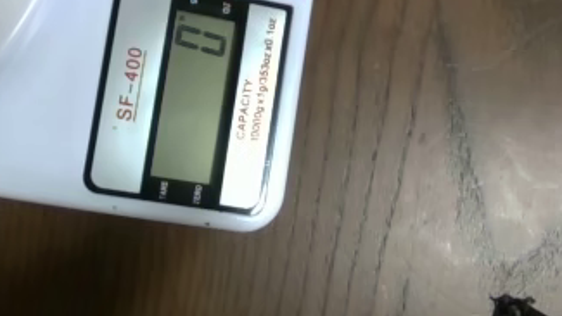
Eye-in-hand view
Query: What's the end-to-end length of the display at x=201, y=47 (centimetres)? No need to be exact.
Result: Maybe 5 cm.
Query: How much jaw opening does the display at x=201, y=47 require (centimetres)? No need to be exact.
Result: I'd say 2 cm.
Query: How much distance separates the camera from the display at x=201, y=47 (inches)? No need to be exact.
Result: The depth is 7 in.
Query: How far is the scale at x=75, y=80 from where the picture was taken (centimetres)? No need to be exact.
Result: I'd say 17 cm.
